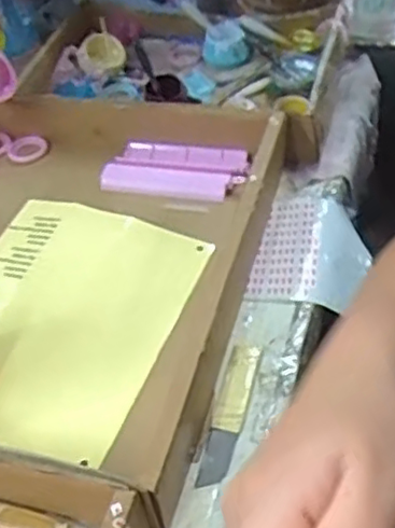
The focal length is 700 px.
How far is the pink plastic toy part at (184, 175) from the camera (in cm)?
60.6
